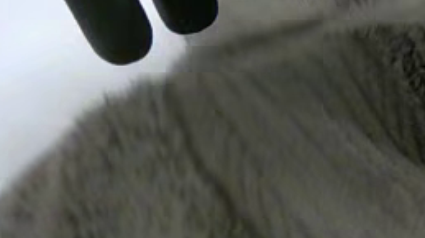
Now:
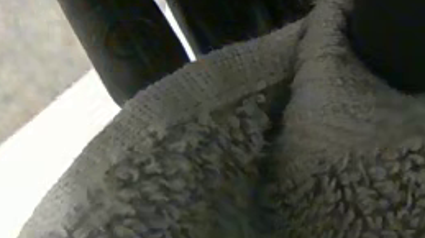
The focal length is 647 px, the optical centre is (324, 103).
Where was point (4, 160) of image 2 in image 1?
out of view
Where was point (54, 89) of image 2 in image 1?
out of view
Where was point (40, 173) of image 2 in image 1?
out of view
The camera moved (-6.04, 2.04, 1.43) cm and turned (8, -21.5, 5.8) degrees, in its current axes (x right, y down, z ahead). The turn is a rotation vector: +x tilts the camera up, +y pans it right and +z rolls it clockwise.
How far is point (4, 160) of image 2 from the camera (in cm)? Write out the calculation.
In image 1: out of view, so can't triangulate
Estimated depth: about 55.8 cm
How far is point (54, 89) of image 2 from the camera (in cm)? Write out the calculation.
In image 1: out of view, so can't triangulate
Estimated depth: about 59.4 cm
